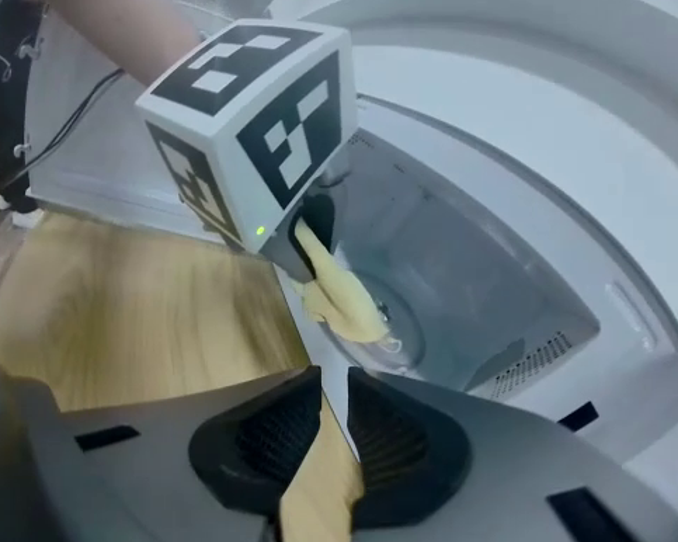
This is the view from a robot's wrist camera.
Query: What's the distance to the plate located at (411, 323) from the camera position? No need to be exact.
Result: 33 cm
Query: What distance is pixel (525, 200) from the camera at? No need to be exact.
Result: 9 cm
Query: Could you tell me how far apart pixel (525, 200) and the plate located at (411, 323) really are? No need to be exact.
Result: 27 cm
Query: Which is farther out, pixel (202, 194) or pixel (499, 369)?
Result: Pixel (499, 369)
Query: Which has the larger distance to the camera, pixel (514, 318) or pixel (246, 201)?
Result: Pixel (514, 318)
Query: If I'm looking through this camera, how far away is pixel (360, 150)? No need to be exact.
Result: 25 cm
